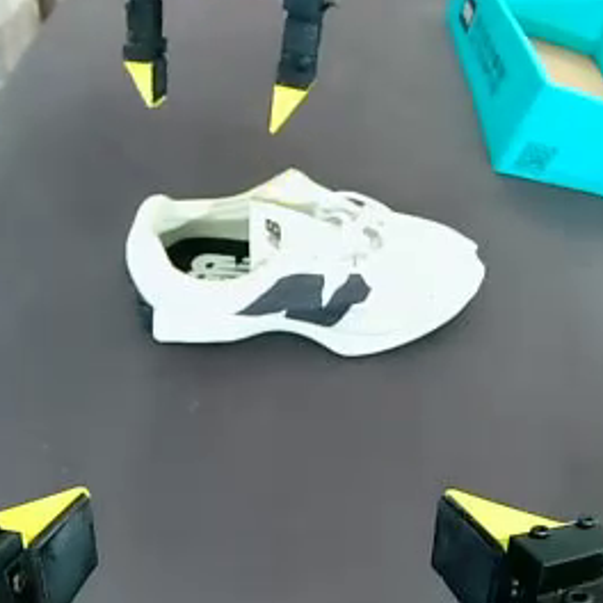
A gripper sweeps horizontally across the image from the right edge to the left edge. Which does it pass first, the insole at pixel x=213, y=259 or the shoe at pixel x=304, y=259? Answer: the shoe
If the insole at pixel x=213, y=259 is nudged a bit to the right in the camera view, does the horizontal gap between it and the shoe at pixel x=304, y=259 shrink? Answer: yes
